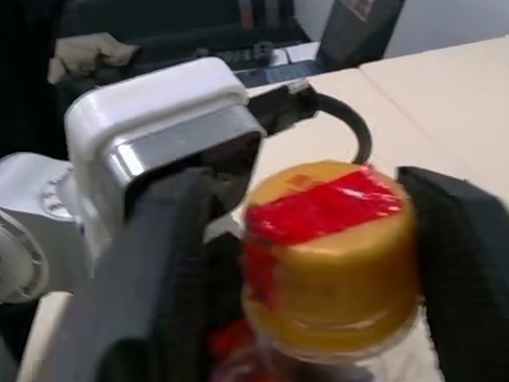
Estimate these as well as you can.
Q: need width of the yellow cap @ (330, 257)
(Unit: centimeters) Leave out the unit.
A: 3
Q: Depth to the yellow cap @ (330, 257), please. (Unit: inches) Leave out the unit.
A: 3
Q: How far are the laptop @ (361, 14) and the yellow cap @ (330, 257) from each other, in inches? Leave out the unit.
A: 35
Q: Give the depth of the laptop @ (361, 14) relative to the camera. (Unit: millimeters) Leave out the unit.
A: 925
